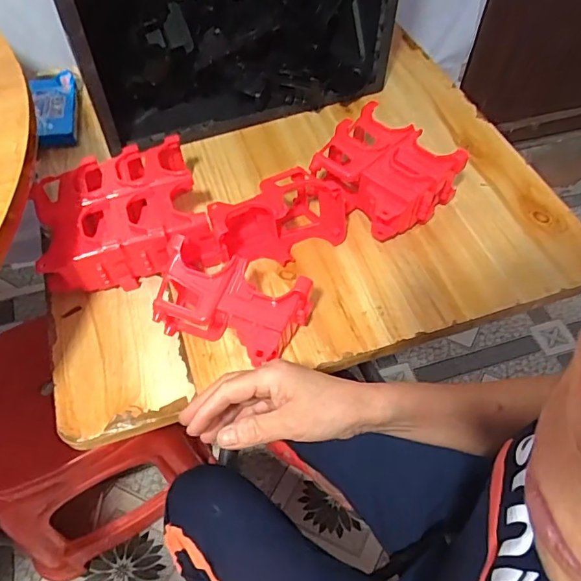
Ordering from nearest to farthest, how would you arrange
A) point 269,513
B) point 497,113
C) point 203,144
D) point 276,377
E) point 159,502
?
point 276,377 → point 269,513 → point 203,144 → point 159,502 → point 497,113

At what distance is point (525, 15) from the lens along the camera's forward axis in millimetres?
1256

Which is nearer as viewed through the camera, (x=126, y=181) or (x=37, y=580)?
(x=126, y=181)

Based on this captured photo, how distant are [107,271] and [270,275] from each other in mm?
177

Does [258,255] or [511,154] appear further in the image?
[511,154]

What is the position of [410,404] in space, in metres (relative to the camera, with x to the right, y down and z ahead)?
(0.094, 0.089, 0.395)

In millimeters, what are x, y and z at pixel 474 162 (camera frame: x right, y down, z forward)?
(263, -183, 719)

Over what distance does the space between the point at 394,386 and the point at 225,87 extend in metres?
0.527

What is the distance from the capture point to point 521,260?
1.997 ft

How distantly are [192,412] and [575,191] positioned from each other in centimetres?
148.4

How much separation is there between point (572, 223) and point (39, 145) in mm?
715

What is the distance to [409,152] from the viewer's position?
0.608 metres

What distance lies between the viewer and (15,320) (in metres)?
1.183

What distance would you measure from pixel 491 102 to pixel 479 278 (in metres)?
1.041

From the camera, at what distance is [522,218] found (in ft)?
2.165

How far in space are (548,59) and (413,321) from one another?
1.195 meters

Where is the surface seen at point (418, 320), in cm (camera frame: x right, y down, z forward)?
(14.0, 3.2, 55.4)

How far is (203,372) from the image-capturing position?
51.6cm

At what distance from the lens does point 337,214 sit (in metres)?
0.589

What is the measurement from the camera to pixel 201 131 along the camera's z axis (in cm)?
71.5

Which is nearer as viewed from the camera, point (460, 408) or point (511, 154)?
point (460, 408)

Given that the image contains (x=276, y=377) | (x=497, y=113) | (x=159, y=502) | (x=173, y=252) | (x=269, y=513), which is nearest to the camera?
(x=276, y=377)

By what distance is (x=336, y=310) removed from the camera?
1.846ft
